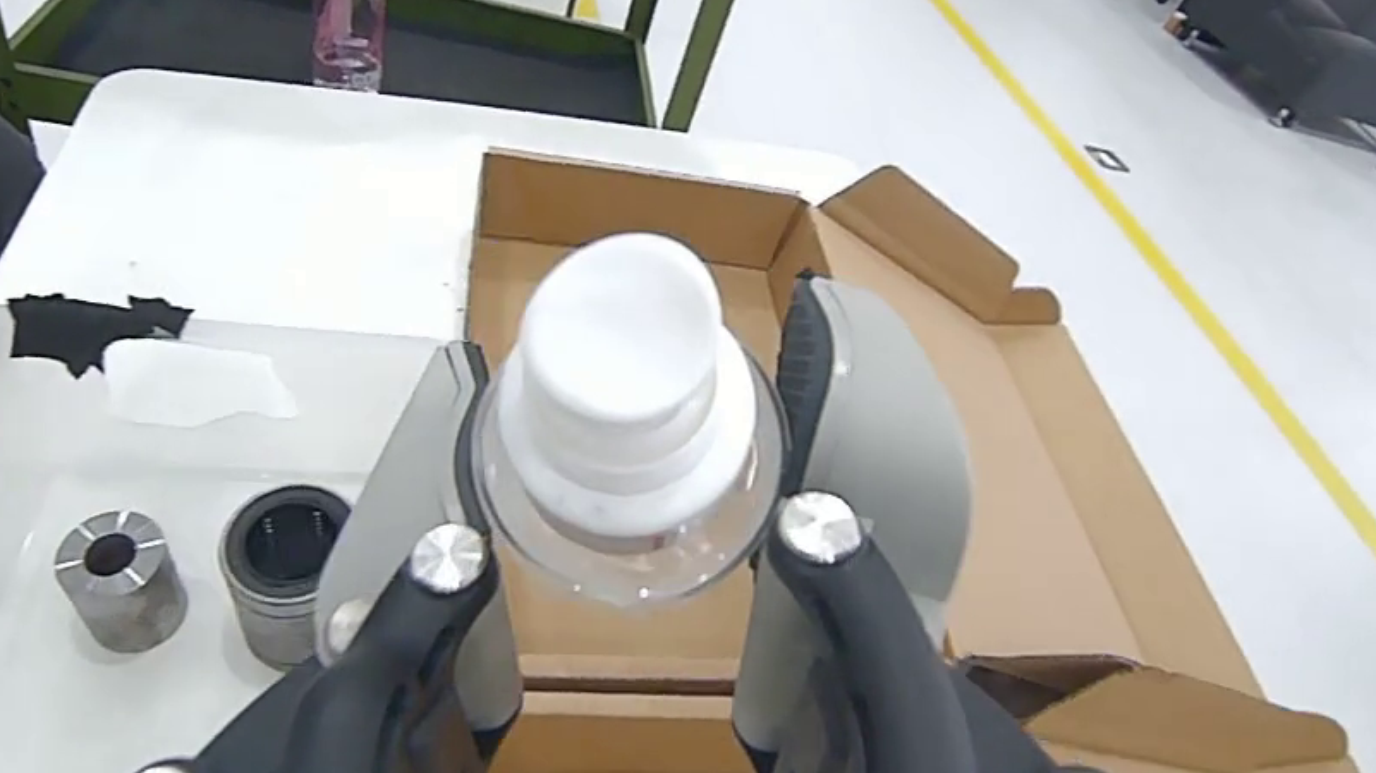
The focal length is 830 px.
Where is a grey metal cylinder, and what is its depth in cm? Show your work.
Position in the image: (114, 567)
Edges: (86, 518), (161, 642)
Size in the image = √((161 - 86)² + (642 - 518)²) = 145 px
True size ≈ 6.0 cm
Distance = focal length · true size / size in the image = 830 · 6.0 / 145 = 34.3 cm
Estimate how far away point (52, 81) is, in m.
0.75
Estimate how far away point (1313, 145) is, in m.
3.12
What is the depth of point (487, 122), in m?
0.64
